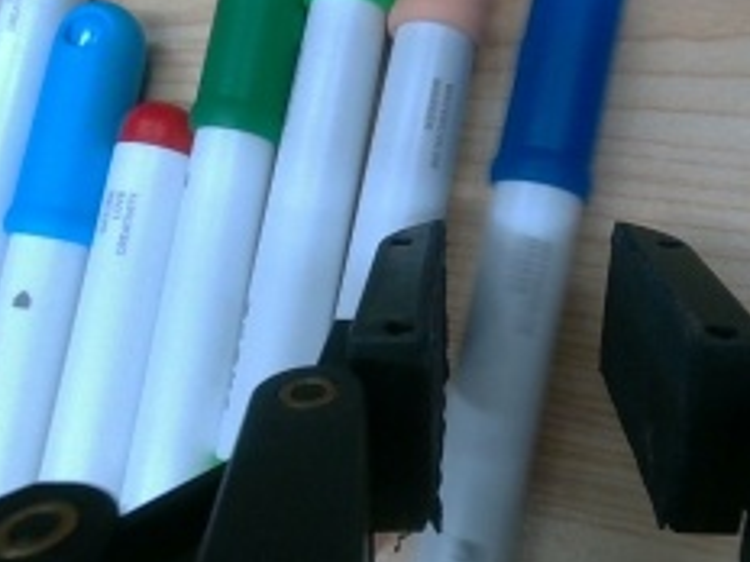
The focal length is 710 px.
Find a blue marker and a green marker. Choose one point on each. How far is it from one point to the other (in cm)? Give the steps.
Blue marker: pixel (541, 166), depth ≈ 11.1 cm
Green marker: pixel (260, 8), depth ≈ 12.5 cm
Difference across the image ≈ 5.7 cm
Depth difference = 12.5 - 11.1 = 1.4 cm
Straight-line distance = √(difference across the image² + depth difference²) = √(5.7² + 1.4²) = 5.9 cm
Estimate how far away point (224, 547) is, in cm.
5.1
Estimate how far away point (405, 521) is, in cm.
7.9
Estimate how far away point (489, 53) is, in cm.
13.2
